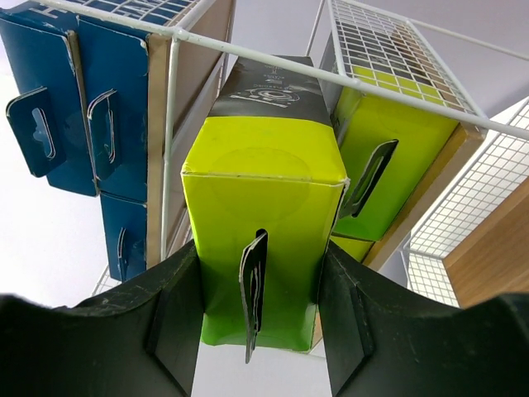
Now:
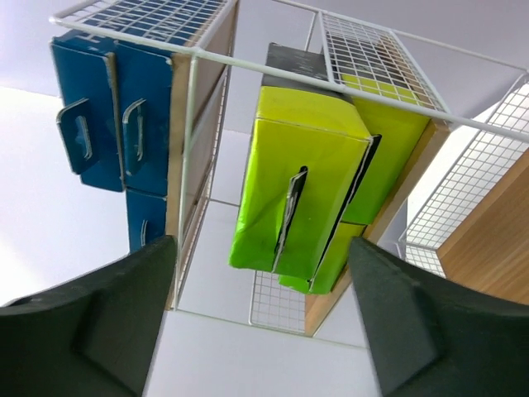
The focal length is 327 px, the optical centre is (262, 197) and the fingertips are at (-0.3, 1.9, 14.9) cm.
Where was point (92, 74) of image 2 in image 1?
[51, 57]
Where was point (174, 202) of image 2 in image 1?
[156, 209]
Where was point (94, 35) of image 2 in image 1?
[53, 9]
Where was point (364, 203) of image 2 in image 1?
[373, 219]
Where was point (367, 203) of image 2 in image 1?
[376, 219]
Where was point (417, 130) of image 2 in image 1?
[442, 135]
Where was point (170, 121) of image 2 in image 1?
[148, 118]
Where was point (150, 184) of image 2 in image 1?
[128, 188]
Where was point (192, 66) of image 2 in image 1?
[171, 50]
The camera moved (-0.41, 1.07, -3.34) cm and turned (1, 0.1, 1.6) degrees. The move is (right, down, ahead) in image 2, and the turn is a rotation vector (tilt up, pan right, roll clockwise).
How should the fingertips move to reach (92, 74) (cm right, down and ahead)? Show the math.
In image 1: (51, 57)
Lens distortion: small
Corrected for the turn = (51, 57) rotated by (-1, -0.1, -1.6) degrees = (48, 69)
Shift in x = 48 - 92 = -44 px
Pixels from centre = 48 - 262 = -214 px
Depth = (focal length * move right - pixels from centre * move ahead) / shift = (327 * (-0.41) - (-214) * (-3.34)) / (-44) = (-134.07 - 714.76) / (-44) = -848.83 / (-44) = 19.3 cm
Right of the camera: about -10.2 cm
Down from the camera: about -7.3 cm
From the fingertips = (right, down, depth) - fingertips = (-10.2, -7.3, 19.3) - (-0.3, 1.9, 14.9) = (-9.9, -9.2, 4.4) cm
Between the fingers? no
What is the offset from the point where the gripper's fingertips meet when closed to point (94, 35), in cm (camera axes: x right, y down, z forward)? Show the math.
In image 1: (53, 9)
Lens distortion: small
Corrected for the turn = (53, 9) rotated by (-1, -0.1, -1.6) degrees = (49, 22)
Shift in x = 49 - 94 = -45 px
Pixels from centre = 49 - 262 = -213 px
Depth = (focal length * move right - pixels from centre * move ahead) / shift = (327 * (-0.41) - (-213) * (-3.34)) / (-45) = (-134.07 - 711.42) / (-45) = -845.49 / (-45) = 18.8 cm
Right of the camera: about -9.8 cm
Down from the camera: about -9.4 cm
From the fingertips = (right, down, depth) - fingertips = (-9.8, -9.4, 18.8) - (-0.3, 1.9, 14.9) = (-9.5, -11.3, 3.9) cm
Between the fingers? no
